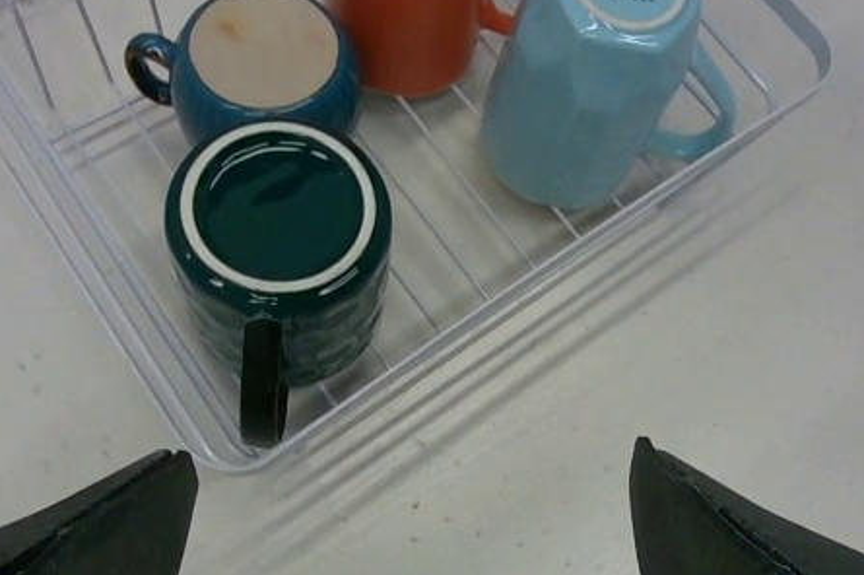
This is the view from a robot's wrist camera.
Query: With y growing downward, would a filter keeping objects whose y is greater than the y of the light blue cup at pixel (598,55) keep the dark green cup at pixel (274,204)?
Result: yes
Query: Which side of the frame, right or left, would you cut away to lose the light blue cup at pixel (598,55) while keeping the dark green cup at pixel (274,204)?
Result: right
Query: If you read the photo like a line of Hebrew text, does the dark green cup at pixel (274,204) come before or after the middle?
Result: after
